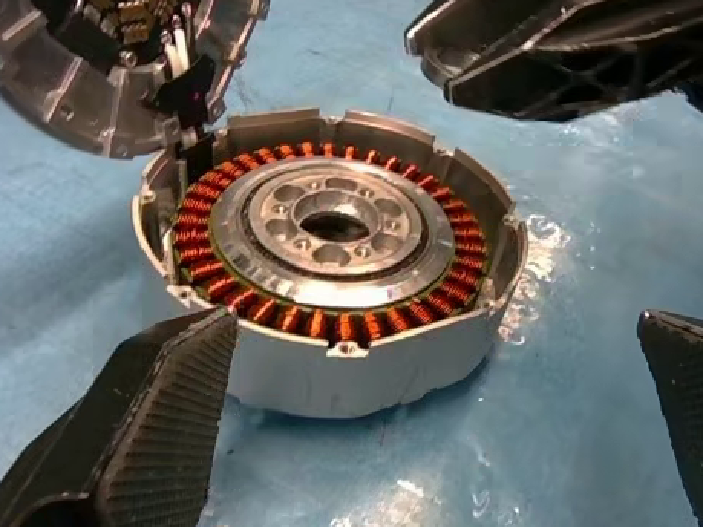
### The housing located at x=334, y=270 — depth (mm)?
That's 134 mm.

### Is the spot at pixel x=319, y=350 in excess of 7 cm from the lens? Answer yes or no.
yes

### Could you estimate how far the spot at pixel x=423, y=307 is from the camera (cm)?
13.2 cm from the camera.

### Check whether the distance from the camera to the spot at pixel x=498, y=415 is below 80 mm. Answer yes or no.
no

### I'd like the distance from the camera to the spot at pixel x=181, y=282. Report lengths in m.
The spot at pixel x=181, y=282 sits about 0.130 m away.

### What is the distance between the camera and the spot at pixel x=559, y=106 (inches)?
It's about 4.5 in away.

